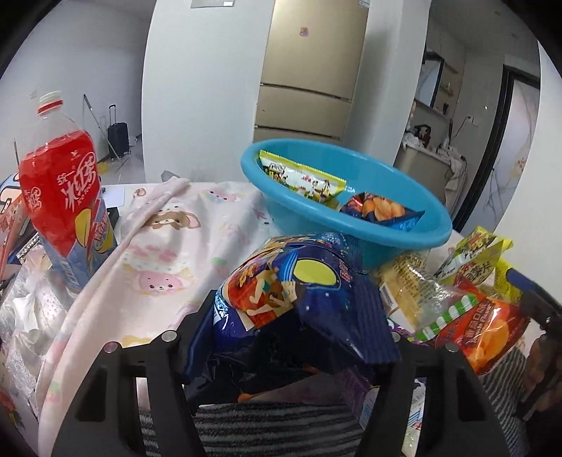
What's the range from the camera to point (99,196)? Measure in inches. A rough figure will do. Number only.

7

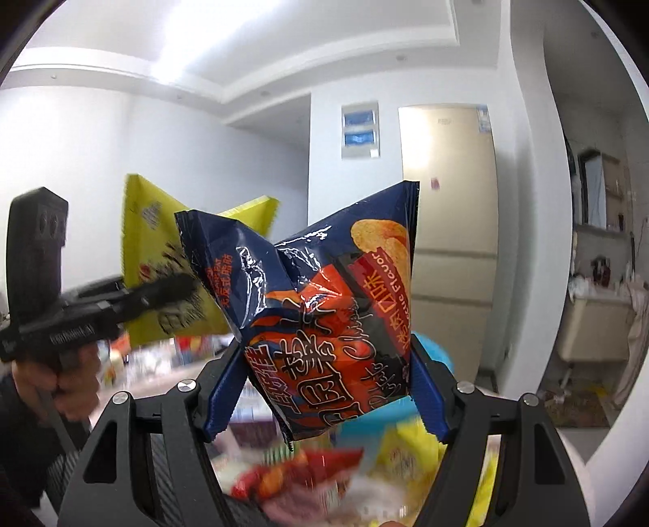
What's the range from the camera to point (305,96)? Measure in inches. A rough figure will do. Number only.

79

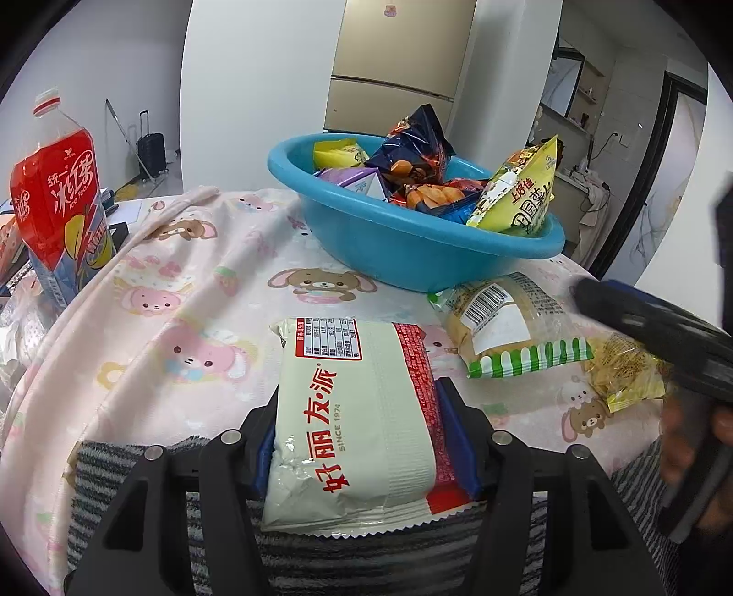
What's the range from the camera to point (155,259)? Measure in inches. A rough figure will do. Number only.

8

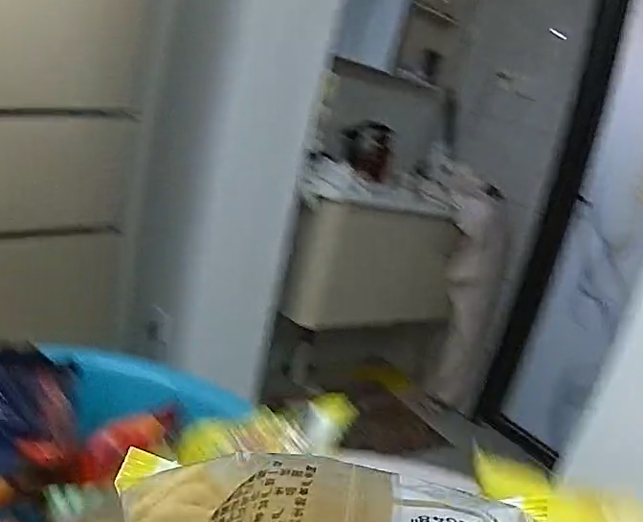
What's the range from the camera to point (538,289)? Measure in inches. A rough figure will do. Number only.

81

